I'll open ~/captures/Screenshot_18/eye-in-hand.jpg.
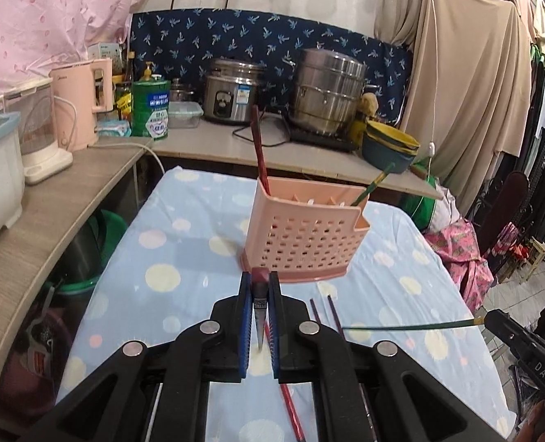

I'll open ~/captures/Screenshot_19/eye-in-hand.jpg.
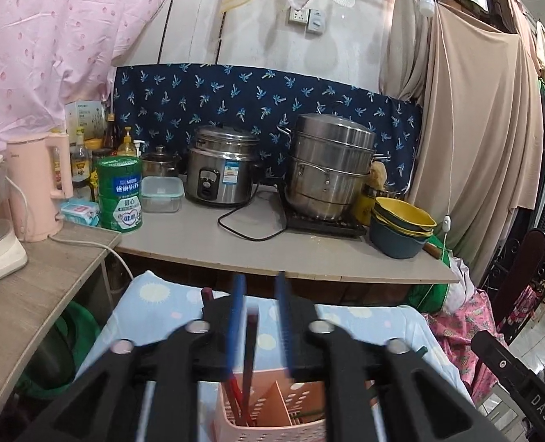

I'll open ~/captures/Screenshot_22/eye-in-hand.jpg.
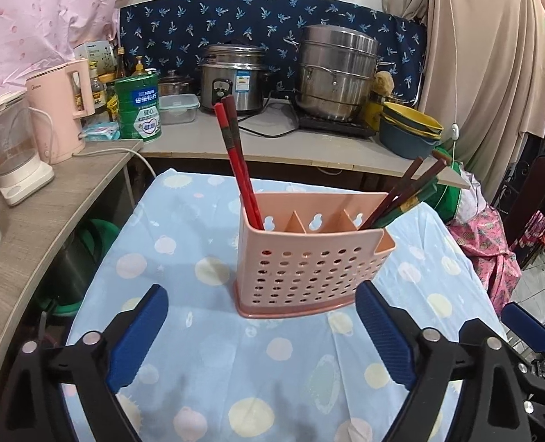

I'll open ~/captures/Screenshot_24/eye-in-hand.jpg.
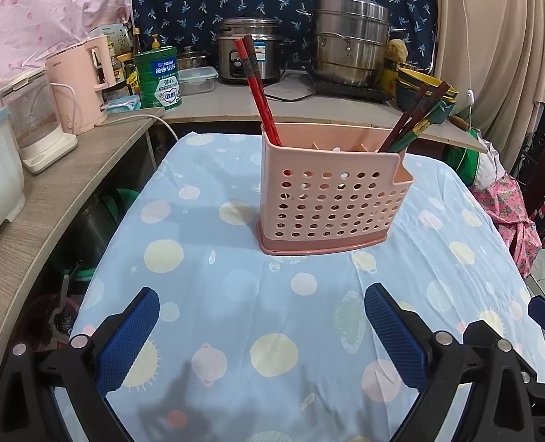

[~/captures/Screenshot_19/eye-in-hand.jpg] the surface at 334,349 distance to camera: 7 centimeters
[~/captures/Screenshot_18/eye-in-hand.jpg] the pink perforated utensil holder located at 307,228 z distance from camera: 33 centimeters
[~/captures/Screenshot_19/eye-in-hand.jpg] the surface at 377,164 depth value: 89 centimeters
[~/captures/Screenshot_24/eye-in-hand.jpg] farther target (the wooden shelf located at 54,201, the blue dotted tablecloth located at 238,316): the wooden shelf
